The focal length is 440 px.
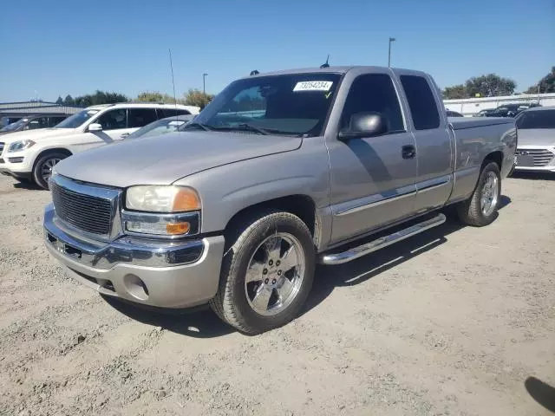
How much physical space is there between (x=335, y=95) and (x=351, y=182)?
74cm

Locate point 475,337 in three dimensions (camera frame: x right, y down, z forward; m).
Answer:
(1.41, 0.92, 3.13)

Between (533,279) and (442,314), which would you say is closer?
(442,314)

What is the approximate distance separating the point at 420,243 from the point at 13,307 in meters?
4.23

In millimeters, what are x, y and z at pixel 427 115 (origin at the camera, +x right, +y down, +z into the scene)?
(1582, -971, 4609)

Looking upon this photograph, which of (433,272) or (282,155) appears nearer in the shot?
(282,155)

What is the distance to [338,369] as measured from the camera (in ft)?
9.05

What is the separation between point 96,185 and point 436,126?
346cm

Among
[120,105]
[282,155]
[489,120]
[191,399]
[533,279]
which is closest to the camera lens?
[191,399]

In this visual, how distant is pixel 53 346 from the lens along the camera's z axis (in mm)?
3051

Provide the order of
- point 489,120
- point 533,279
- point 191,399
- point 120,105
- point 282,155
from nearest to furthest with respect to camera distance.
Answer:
point 191,399, point 282,155, point 533,279, point 489,120, point 120,105

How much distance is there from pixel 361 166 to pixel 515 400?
76.6 inches

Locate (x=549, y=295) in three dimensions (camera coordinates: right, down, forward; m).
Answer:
(2.36, 0.76, 3.81)

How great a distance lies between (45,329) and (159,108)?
879 centimetres

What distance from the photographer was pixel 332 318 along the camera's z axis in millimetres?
3420

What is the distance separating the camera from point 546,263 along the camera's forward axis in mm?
4590

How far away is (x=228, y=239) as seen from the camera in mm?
2863

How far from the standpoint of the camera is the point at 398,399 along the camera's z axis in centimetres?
247

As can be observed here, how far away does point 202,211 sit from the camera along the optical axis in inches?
104

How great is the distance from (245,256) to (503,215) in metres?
5.27

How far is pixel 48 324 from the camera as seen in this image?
11.0 ft

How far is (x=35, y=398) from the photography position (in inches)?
98.7
